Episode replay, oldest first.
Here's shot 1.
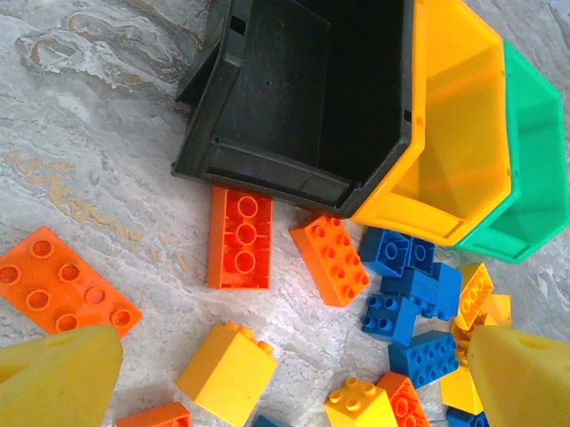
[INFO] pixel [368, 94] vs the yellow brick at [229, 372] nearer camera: The yellow brick at [229, 372]
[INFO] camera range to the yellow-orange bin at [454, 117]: 318 mm
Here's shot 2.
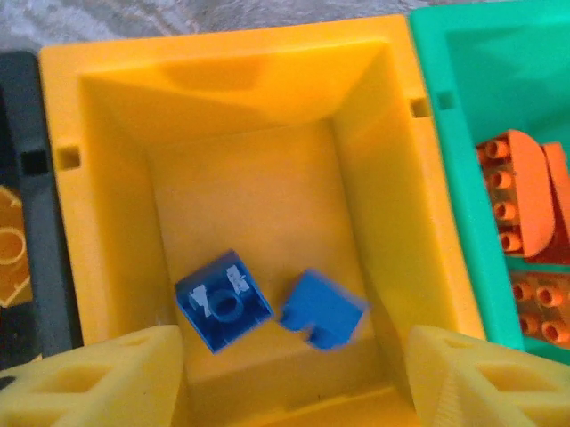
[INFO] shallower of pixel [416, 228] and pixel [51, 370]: Pixel [51, 370]
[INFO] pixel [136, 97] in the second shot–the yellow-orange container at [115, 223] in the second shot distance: 44 mm
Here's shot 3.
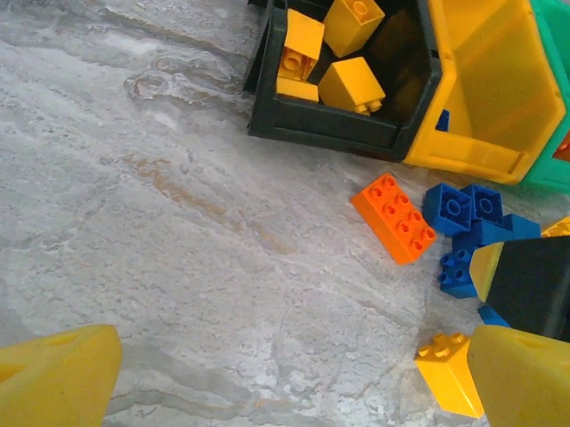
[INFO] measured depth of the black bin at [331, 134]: 242 mm
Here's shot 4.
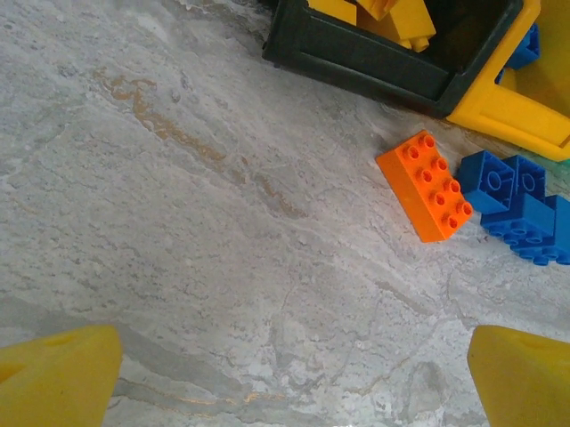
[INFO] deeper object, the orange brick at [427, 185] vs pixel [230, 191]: The orange brick at [427, 185]
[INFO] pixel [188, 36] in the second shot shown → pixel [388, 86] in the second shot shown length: 70 mm
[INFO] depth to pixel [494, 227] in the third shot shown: 271 mm
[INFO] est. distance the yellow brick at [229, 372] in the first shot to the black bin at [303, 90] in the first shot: 200 mm
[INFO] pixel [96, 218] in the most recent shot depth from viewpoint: 152 mm
